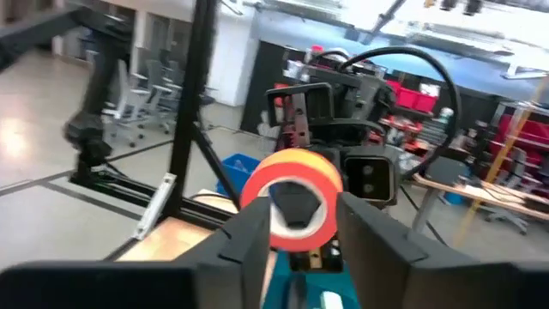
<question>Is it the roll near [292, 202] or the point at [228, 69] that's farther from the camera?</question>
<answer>The point at [228, 69]</answer>
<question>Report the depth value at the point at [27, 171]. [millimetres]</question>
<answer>2289 millimetres</answer>
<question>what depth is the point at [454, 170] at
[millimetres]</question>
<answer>2010 millimetres</answer>
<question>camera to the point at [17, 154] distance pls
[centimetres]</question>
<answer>251.7 centimetres</answer>
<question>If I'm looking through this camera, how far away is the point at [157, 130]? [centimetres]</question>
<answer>418.3 centimetres</answer>
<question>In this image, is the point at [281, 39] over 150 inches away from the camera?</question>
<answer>Yes</answer>
